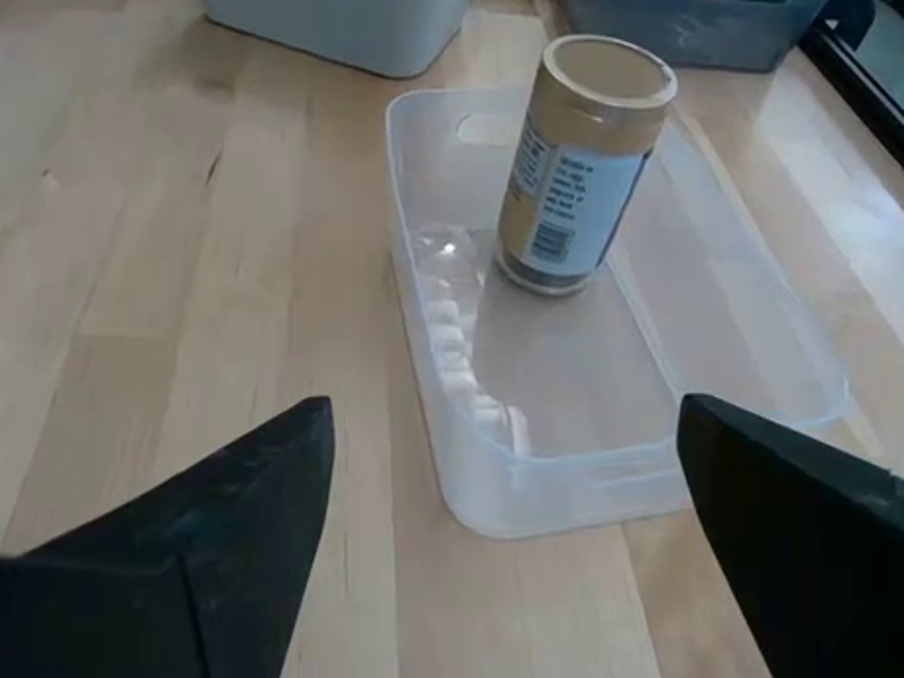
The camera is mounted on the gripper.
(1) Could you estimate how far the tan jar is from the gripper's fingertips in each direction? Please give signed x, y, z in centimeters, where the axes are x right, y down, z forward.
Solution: (5.7, -11.7, 16.0)
